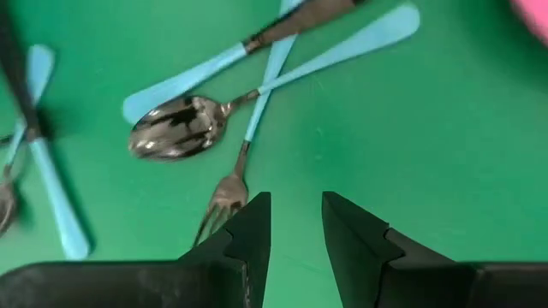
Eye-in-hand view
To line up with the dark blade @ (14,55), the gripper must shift left.
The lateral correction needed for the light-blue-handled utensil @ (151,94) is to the left.
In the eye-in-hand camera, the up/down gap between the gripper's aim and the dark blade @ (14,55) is 0.057 m up.
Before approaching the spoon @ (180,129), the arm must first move 0.073 m to the left and 0.011 m up.
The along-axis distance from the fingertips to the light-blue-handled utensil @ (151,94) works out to 0.104 m.
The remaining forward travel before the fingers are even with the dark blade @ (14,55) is 0.126 m.
